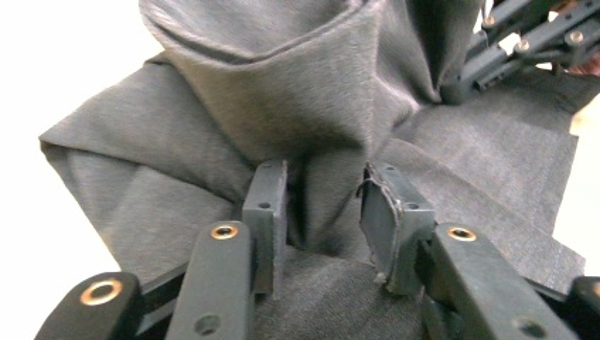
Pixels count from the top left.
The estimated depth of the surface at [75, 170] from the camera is 13 centimetres.
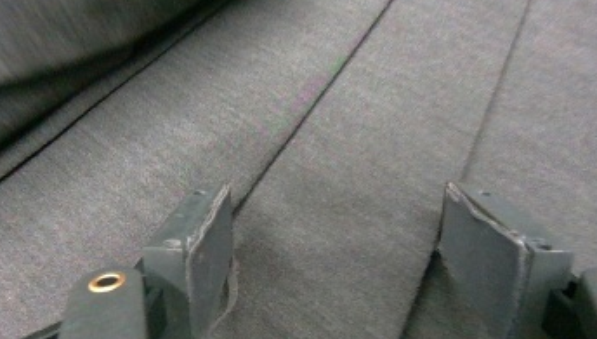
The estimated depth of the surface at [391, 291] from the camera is 10 centimetres.
